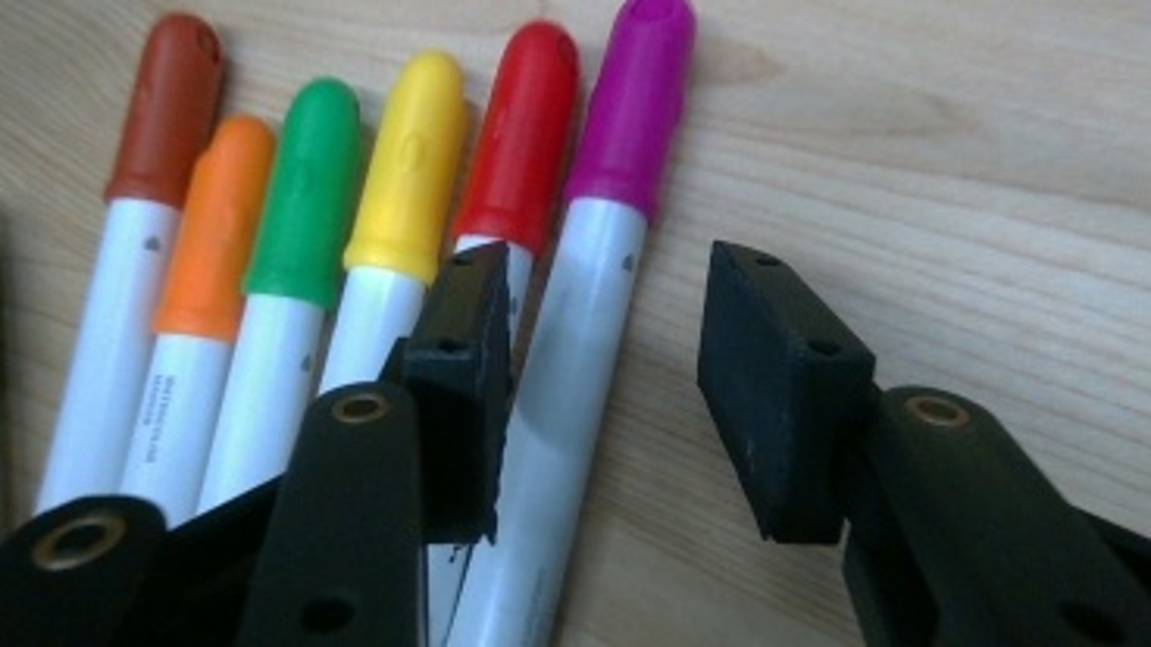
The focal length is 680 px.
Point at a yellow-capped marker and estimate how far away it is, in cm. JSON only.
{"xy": [392, 257], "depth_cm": 12.3}
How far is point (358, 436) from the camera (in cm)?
6.5
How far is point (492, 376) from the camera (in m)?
0.081
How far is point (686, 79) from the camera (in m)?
0.130
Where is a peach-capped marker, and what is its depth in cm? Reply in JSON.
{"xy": [198, 317], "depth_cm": 12.6}
